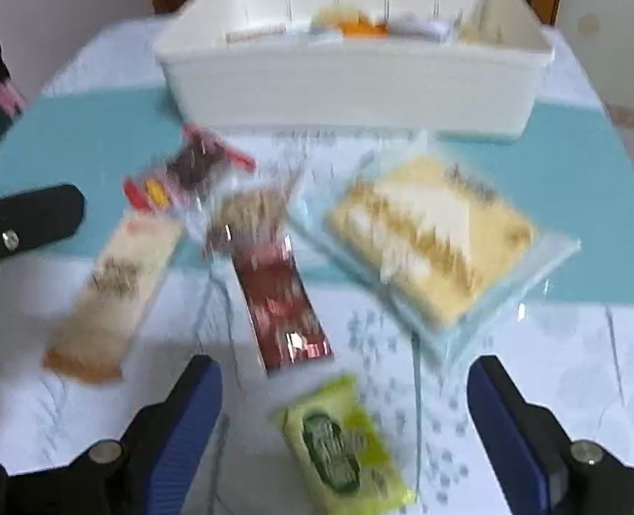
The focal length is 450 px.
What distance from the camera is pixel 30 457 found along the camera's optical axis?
212mm

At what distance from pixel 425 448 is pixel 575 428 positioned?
0.085m

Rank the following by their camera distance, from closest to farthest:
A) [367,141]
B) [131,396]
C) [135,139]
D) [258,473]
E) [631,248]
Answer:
[258,473] → [131,396] → [631,248] → [367,141] → [135,139]

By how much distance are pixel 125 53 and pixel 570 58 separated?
1.822 ft

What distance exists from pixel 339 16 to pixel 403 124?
0.612 feet

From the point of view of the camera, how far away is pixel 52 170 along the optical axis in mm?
369

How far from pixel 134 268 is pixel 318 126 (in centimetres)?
18.2

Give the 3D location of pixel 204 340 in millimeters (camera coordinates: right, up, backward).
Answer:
(-67, -49, -255)

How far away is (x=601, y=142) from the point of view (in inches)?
13.23

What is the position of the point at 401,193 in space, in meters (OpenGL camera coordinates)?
(0.053, 0.040, -0.275)

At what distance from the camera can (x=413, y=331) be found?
248 millimetres

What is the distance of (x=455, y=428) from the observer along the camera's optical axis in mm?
211

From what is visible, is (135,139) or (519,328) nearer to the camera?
(519,328)

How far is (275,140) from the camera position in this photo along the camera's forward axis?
0.358m

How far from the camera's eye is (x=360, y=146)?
0.347m

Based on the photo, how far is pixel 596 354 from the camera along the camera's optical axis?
22.4 centimetres

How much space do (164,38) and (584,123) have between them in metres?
0.383

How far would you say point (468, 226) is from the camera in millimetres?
253

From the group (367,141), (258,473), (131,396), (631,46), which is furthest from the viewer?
(631,46)

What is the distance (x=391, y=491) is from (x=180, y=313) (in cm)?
16.2

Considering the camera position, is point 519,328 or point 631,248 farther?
point 631,248

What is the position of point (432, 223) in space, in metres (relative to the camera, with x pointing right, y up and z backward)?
(0.067, 0.020, -0.256)
